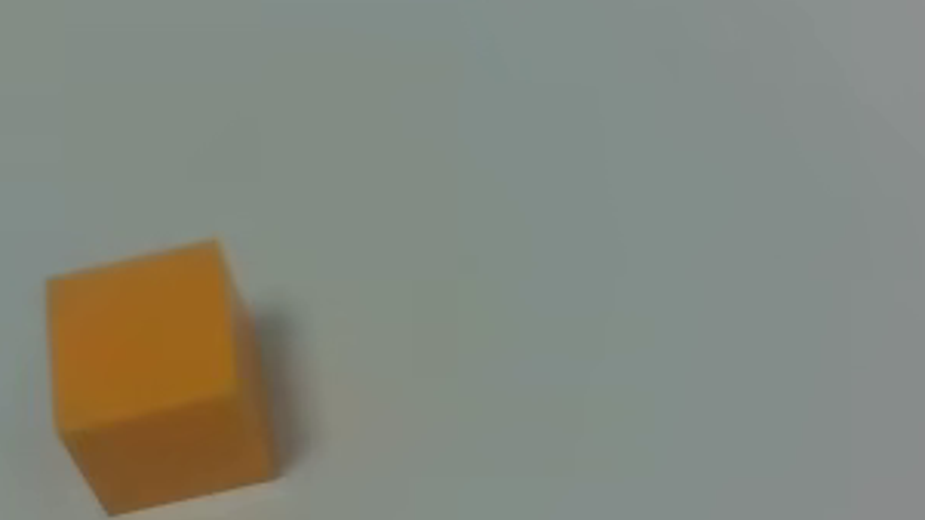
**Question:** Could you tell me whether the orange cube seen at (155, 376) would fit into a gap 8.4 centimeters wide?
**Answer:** Yes

